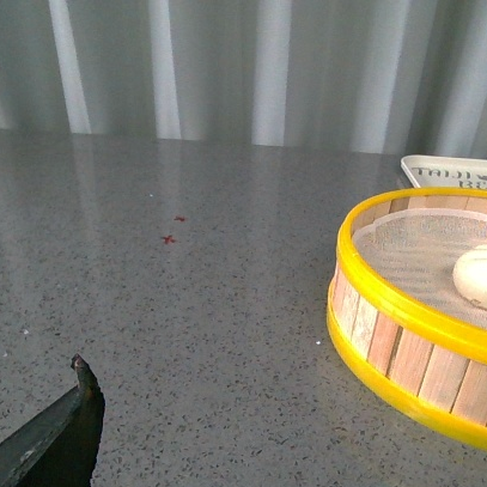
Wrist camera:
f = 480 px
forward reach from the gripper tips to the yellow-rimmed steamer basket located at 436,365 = 4.3 inches
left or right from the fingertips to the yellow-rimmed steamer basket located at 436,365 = right
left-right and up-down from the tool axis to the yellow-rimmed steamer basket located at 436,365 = 3.2 inches right / 3.1 inches down
